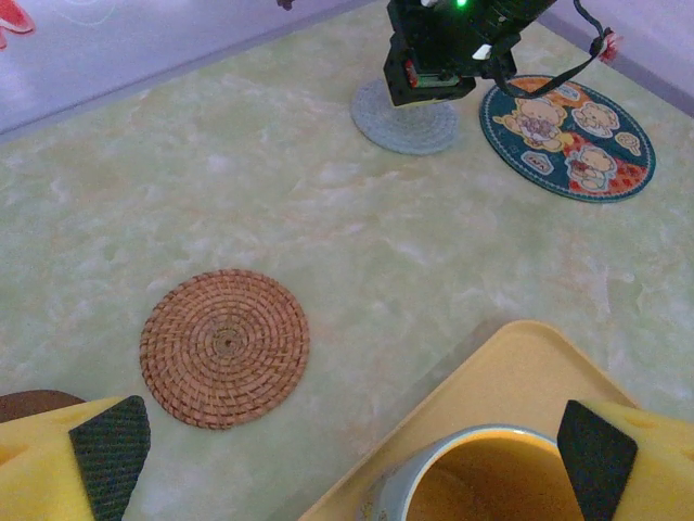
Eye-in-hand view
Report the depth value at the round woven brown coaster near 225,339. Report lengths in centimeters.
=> 28
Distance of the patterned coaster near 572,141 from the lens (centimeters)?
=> 43
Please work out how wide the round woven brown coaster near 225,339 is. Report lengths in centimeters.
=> 11
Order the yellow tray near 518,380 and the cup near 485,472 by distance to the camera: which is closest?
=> cup
